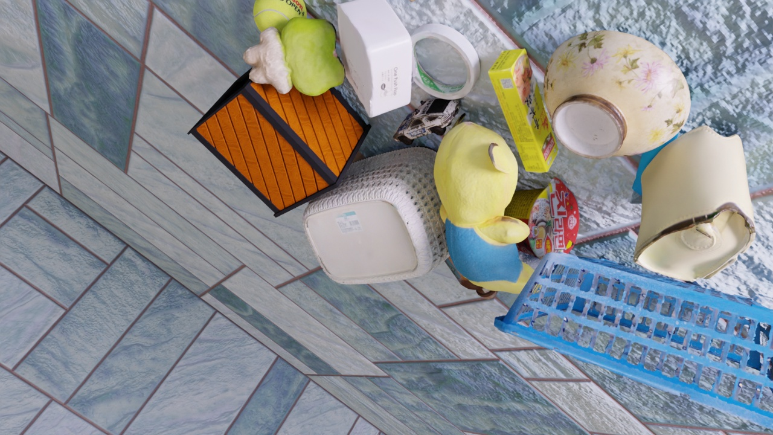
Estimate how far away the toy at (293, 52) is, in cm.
66.2
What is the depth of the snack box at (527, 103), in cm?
62.5
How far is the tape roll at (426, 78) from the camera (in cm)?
64.7
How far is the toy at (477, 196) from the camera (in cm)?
68.2
